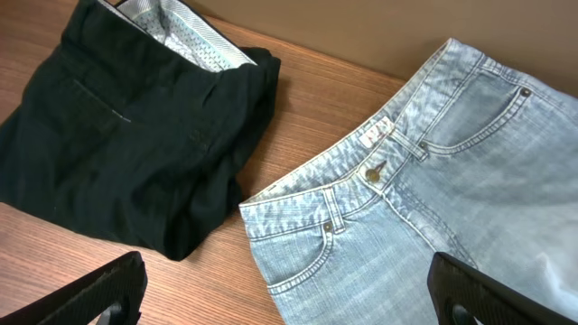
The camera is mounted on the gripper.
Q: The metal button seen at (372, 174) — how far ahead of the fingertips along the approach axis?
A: Estimated 23.7 cm.
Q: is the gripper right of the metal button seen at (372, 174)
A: No.
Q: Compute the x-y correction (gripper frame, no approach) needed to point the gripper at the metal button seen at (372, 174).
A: It's 9.9 cm right and 9.4 cm down.
